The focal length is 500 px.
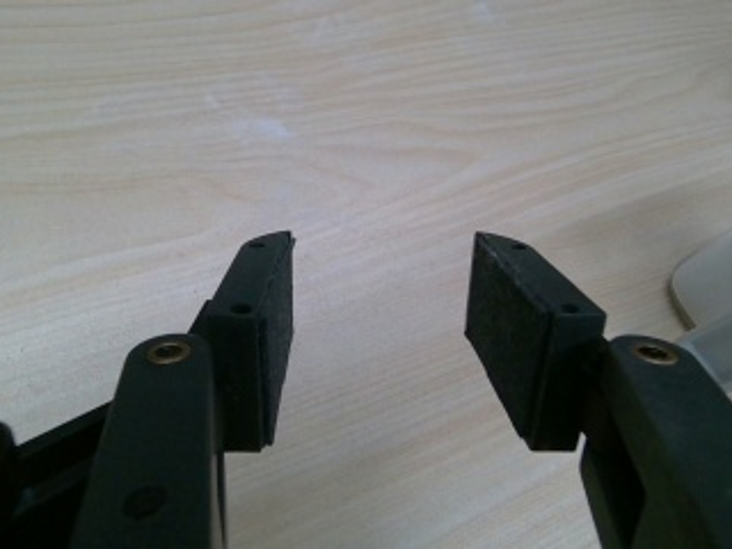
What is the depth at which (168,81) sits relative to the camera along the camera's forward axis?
0.214 m

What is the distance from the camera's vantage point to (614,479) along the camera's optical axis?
0.073 meters

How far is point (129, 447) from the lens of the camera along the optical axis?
0.056 metres

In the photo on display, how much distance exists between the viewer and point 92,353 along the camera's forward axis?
5.94 inches

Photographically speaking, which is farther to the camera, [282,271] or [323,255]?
[323,255]

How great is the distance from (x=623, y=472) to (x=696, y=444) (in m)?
0.016

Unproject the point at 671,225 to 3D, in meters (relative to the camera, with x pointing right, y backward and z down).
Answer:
(0.149, -0.246, -0.024)

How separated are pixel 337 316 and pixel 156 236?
7.1 centimetres

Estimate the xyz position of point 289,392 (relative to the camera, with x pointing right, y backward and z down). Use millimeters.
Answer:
(-25, -160, 38)

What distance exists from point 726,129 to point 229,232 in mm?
299

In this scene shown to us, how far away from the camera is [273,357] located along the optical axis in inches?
3.46

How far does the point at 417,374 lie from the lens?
17.4cm

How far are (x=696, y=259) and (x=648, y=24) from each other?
0.223 metres

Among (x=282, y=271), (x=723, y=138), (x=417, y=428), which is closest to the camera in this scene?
(x=282, y=271)

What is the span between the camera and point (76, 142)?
187mm

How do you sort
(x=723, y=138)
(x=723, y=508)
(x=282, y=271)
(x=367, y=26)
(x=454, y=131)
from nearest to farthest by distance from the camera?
(x=723, y=508) < (x=282, y=271) < (x=454, y=131) < (x=367, y=26) < (x=723, y=138)

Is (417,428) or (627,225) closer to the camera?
(417,428)

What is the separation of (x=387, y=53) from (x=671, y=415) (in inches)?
9.39

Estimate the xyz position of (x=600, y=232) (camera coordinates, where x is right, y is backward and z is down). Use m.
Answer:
(0.108, -0.231, -0.019)

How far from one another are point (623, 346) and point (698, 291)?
156mm

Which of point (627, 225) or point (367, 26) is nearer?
point (627, 225)

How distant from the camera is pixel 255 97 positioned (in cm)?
22.2

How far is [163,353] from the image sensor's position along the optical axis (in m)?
0.075
